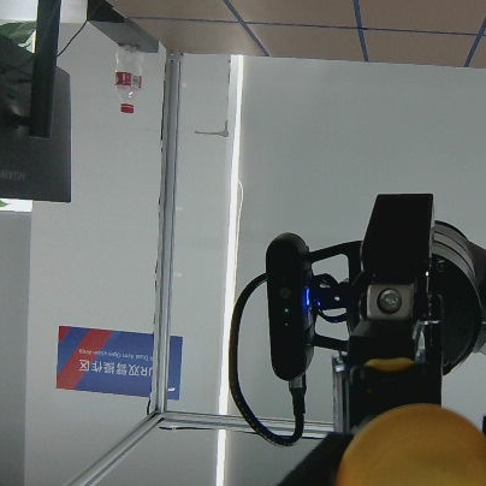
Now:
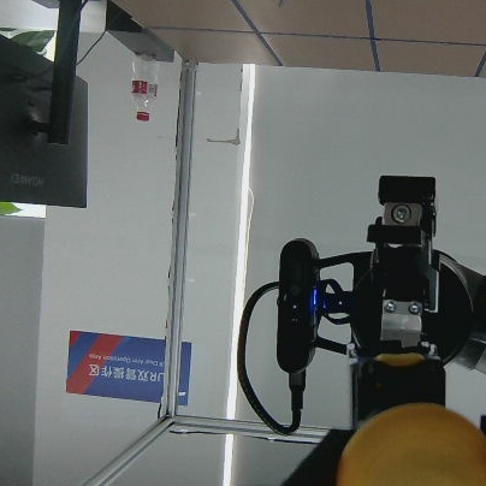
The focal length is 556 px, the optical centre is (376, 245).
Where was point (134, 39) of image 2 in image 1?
[116, 29]
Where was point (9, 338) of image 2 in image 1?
out of view
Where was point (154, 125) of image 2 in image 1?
[139, 118]
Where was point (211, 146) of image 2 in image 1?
[198, 138]
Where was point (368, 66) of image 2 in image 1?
[356, 56]
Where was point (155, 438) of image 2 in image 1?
[145, 434]
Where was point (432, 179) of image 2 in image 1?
moved
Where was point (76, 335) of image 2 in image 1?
[65, 330]
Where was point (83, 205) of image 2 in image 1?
[67, 199]
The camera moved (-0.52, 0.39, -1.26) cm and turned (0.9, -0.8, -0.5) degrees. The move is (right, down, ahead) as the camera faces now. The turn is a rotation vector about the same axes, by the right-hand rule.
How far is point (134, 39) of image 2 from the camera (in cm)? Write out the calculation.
Match in image 1: (116, 29)
Lens distortion: small
Corrected for the turn = (116, 29) rotated by (-0.9, 0.8, 0.5) degrees = (129, 38)
Disparity in x = 129 - 134 = -5 px, too small to triangulate
Depth by eye: about 125.7 cm
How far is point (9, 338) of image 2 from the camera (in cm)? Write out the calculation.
Match in image 1: out of view, so can't triangulate
Depth by eye: about 253.0 cm
